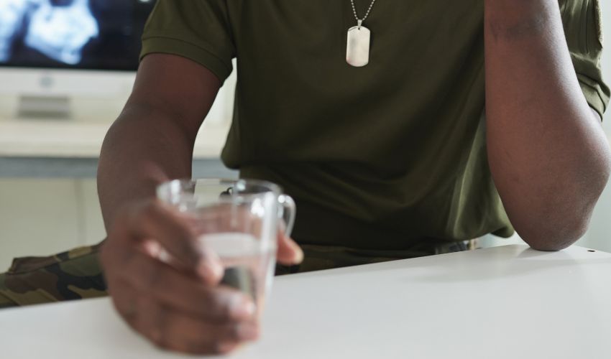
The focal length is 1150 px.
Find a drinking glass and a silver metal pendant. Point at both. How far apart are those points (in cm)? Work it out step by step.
Drinking glass: pixel (236, 226), depth ≈ 71.2 cm
Silver metal pendant: pixel (358, 46), depth ≈ 126.5 cm
Gap in the image plane ≈ 20.3 cm
Depth gap = 126.5 - 71.2 = 55.3 cm
Straight-line distance = sqrt(gap in the image plane^2 + depth gap^2) = sqrt(20.3^2 + 55.3^2) = 58.9 cm
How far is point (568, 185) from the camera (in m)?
1.10
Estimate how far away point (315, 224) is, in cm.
131.0
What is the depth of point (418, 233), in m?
1.30
